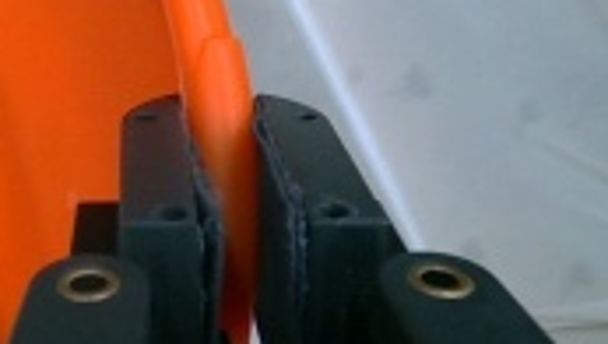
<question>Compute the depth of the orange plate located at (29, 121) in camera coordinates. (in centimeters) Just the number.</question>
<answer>19.8</answer>
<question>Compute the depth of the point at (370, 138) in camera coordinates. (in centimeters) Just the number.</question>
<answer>44.0</answer>
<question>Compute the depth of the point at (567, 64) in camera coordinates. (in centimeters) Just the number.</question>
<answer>34.1</answer>
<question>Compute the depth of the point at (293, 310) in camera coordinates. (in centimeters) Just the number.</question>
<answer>8.2</answer>
